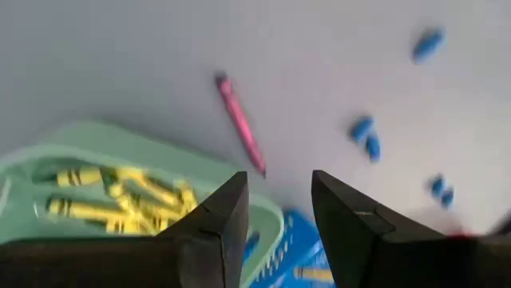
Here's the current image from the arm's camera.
Distance from the claw tips to the pink crayon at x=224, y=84 is estimated at 4 inches.
The photo places the pale green tray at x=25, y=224 at a depth of 7 inches.
For the arm to point straight at the pale green tray, its up/down shift in the gripper's own frame is 2 inches down.
Measured sideways from the fingers, the position of the pale green tray is 6 inches left.
